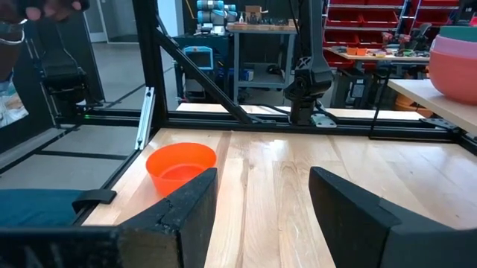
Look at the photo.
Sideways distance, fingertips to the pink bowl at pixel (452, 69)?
Approximately 309 mm right.
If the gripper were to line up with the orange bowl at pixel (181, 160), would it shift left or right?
Looks like left.
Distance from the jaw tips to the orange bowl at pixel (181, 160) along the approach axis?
Approx. 308 mm.
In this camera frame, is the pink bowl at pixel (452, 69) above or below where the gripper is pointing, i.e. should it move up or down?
In the picture, up.
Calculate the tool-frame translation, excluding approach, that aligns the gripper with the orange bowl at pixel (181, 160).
You'd move 119 mm left and 146 mm down.
